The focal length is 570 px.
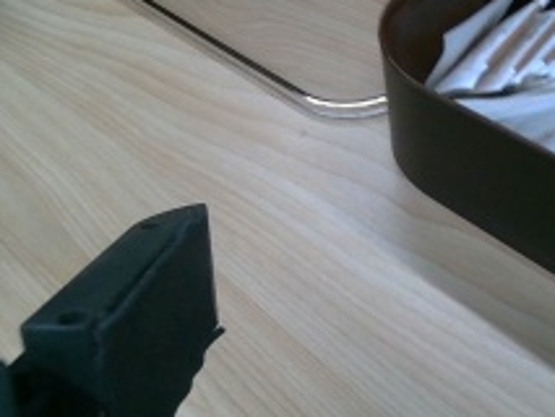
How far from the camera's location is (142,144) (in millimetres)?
288

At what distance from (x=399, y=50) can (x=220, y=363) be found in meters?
0.137

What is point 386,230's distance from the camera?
0.753 feet

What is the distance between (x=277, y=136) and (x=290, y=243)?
0.060m

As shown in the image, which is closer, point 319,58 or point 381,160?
point 381,160

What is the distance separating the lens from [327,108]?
0.905ft

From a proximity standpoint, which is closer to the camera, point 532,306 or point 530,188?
point 530,188

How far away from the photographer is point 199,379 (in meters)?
0.213

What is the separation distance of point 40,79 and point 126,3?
0.235 ft

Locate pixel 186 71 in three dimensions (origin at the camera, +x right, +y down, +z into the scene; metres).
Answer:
(-0.047, -0.073, 0.314)

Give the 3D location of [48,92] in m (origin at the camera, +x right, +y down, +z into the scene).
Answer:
(-0.120, -0.063, 0.327)

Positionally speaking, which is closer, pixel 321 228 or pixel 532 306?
pixel 532 306

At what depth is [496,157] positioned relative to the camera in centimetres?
17.9

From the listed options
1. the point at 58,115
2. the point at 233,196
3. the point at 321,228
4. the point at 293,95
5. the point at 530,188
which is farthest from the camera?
the point at 58,115

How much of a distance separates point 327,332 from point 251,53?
16.7 centimetres

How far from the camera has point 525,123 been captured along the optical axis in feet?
0.599

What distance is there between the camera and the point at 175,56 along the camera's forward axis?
12.74 inches

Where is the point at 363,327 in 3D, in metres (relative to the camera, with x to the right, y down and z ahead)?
(0.032, 0.044, 0.209)

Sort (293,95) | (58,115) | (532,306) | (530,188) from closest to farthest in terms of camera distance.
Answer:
1. (530,188)
2. (532,306)
3. (293,95)
4. (58,115)

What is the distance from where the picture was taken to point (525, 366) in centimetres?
18.6

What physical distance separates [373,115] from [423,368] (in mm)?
124

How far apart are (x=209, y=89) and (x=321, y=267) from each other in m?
0.124

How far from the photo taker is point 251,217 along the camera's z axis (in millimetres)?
249
